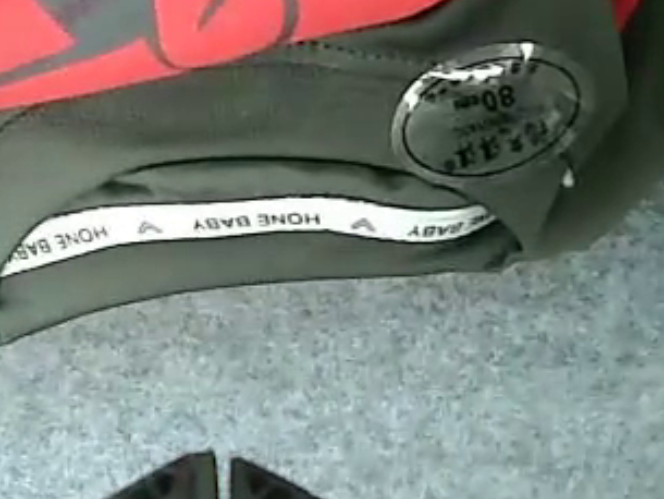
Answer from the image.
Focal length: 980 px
Compute the depth of the surface at <277, 436> in camera coordinates.

9.4 in.

Compute the depth of the olive shirt located at <236, 160> in camera coordinates.

7.6 in.

Compute the depth of the surface at <327, 70> in camera coordinates.

7.5 in.

Compute the depth of the surface at <105, 445> in camera coordinates.

9.6 in.

Compute the depth of the surface at <29, 38> in camera coordinates.

6.9 in.

Compute the depth of the surface at <647, 382> in camera coordinates.

9.1 in.

